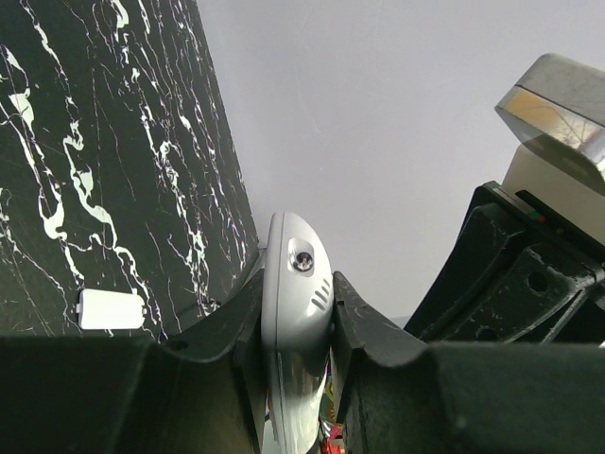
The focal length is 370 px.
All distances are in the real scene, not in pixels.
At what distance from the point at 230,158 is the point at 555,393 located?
61.7cm

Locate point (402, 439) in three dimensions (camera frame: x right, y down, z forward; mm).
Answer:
(12, 25, 43)

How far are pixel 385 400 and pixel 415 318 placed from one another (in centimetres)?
13.8

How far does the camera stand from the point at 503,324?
0.490ft

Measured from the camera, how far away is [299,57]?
2.151ft

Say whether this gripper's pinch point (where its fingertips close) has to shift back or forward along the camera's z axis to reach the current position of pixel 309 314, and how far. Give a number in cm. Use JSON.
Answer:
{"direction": "back", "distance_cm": 5.7}

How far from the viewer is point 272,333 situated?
0.09 m

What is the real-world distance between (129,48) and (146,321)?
0.27 m

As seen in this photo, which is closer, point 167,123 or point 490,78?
point 167,123

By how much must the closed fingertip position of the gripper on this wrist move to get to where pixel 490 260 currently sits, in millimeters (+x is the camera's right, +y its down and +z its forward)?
(80, -7, 5)

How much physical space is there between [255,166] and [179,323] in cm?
41.9

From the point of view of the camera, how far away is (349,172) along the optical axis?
2.351 feet

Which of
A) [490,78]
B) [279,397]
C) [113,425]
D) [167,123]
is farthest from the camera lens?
[490,78]

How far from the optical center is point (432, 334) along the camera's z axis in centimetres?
17.3

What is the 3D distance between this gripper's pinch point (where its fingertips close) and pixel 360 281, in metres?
0.66

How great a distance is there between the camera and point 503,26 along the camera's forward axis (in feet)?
2.00

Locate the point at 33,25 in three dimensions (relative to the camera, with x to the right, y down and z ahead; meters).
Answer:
(-0.186, -0.141, 0.251)

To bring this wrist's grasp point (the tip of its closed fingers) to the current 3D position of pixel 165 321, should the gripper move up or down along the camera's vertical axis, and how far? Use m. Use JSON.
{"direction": "down", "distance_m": 0.067}

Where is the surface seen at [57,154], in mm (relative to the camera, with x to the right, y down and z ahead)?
(-170, -52, 251)

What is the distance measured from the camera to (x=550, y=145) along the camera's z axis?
0.405 ft

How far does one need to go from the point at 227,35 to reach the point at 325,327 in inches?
26.97

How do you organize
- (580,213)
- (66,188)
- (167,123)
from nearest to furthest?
(580,213) < (66,188) < (167,123)

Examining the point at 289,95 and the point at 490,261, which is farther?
the point at 289,95

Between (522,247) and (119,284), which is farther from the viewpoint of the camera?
(119,284)

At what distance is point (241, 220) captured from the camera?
624mm

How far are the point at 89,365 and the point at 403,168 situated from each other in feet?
2.35

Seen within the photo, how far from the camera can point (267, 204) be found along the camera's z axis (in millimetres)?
752
